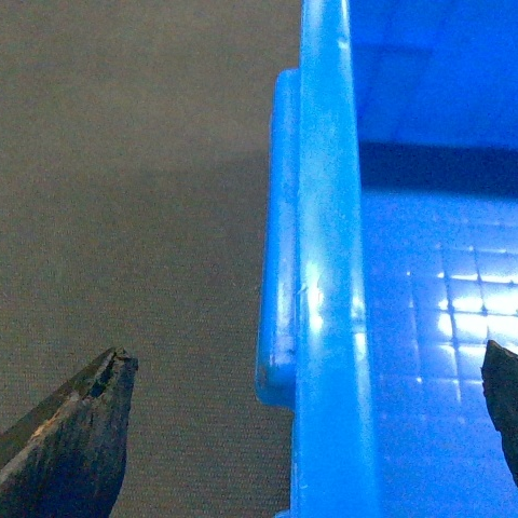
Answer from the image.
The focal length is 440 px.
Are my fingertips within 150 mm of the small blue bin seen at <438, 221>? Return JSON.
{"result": false}
